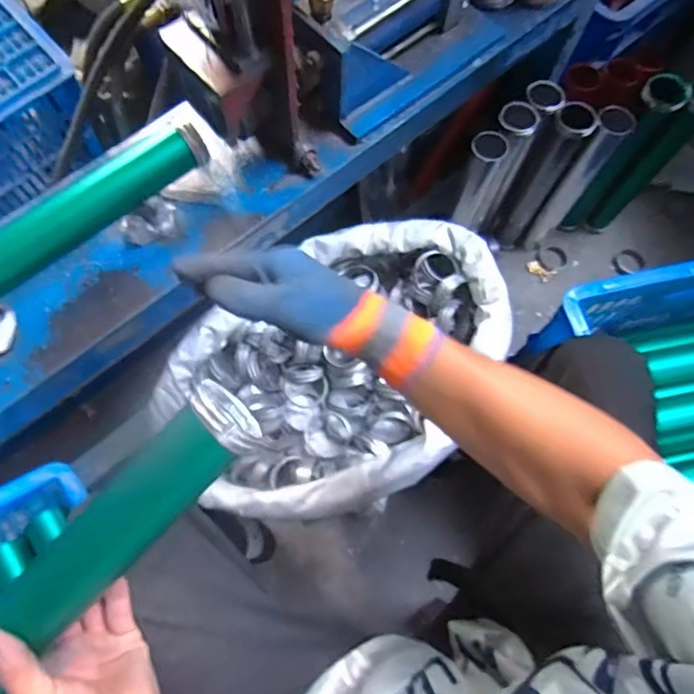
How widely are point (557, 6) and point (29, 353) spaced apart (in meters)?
0.755

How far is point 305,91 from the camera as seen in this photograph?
1.807 ft

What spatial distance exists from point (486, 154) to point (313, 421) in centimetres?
48.2

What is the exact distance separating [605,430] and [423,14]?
19.71 inches

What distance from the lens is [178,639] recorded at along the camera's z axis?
0.437 meters

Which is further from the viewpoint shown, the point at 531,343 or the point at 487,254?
the point at 531,343

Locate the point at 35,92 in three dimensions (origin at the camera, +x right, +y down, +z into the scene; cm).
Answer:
(-48.7, -39.8, 73.3)

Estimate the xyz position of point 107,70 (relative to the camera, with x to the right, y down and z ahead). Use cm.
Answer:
(-32.6, -37.6, 64.2)

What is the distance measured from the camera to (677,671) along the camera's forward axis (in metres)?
0.270

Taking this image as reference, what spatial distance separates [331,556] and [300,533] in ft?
0.216

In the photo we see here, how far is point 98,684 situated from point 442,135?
100.1 cm

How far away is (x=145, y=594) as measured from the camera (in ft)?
1.444

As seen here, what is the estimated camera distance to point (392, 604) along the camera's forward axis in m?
0.880

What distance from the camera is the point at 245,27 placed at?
0.410m

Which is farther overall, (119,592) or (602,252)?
(602,252)

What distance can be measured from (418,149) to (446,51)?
41.5 centimetres

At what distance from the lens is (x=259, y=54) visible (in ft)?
1.410

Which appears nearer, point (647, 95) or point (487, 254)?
point (487, 254)

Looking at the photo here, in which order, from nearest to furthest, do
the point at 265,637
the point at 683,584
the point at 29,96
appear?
the point at 683,584 → the point at 265,637 → the point at 29,96

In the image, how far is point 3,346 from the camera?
48.3 cm

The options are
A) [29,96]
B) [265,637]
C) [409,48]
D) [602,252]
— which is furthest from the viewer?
[602,252]

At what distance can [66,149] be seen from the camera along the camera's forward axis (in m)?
0.740

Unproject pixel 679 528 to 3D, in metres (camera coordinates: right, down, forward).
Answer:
(0.191, 0.104, 0.315)
